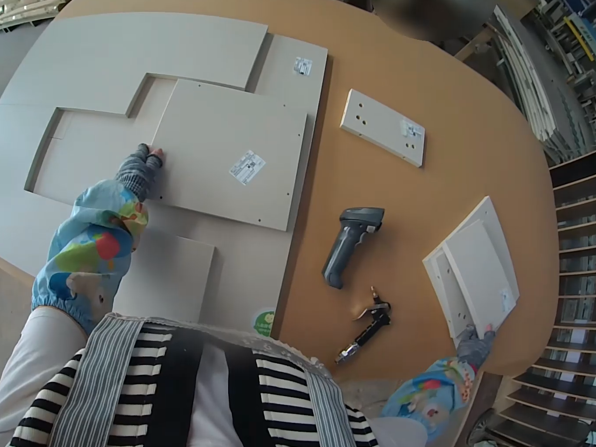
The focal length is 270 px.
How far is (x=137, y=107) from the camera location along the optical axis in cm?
44.6

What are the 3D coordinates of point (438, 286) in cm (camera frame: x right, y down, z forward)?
(33.9, 14.9, 56.6)

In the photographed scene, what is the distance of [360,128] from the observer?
57.5 centimetres

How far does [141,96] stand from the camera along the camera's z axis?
0.452 m

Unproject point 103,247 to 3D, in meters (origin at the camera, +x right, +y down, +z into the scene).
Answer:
(-0.245, 0.032, 0.274)

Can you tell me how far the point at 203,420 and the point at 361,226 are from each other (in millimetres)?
418

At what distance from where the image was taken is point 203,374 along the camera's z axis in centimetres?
18.7

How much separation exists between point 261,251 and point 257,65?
1.349 ft

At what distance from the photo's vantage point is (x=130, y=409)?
125 mm

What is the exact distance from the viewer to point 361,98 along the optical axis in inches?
23.16

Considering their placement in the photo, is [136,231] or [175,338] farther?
[136,231]

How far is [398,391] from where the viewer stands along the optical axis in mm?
421

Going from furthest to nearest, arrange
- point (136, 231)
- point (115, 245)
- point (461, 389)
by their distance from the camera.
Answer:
point (461, 389)
point (136, 231)
point (115, 245)

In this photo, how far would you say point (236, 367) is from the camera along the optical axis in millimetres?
209

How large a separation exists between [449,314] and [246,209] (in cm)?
53.6

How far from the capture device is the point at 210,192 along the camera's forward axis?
1.475ft

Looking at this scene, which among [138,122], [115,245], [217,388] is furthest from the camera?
[138,122]

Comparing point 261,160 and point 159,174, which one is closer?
point 159,174

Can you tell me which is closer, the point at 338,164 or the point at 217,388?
the point at 217,388

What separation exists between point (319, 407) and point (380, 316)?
355mm

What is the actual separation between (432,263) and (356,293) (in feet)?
0.666

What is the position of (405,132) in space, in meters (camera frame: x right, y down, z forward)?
(0.272, -0.223, 0.604)

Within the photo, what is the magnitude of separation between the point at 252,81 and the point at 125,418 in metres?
0.600
